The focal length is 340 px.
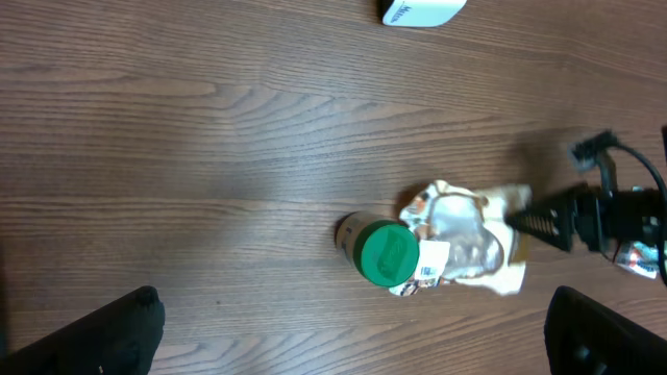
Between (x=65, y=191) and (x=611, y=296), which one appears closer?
(x=65, y=191)

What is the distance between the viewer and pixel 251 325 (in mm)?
390

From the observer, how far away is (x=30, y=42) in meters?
0.310

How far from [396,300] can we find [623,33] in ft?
1.779

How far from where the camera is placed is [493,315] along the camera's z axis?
1.617 feet

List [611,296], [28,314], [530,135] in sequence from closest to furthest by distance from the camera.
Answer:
[28,314] < [530,135] < [611,296]

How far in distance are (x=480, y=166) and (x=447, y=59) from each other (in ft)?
0.490

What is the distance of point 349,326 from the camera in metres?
0.427

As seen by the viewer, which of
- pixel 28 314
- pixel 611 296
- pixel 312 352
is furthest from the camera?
pixel 611 296

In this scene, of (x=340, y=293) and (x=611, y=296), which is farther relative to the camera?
(x=611, y=296)

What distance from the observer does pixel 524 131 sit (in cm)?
48.2

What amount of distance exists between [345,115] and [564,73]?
1.146 ft

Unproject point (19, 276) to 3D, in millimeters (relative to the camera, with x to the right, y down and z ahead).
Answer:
(-303, 85, 321)

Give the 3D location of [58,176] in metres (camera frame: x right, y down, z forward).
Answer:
(-0.267, -0.011, 0.324)

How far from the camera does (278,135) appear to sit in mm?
382

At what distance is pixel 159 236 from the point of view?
1.163ft

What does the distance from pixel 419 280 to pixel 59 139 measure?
16.61 inches

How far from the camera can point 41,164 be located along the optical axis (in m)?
0.319

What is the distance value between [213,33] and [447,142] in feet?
1.014

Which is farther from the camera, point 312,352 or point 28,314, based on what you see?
point 312,352

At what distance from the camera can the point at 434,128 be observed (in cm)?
43.9

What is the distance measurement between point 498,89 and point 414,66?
133 mm

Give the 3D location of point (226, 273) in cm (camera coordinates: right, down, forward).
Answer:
(-12.1, 9.5, 37.7)
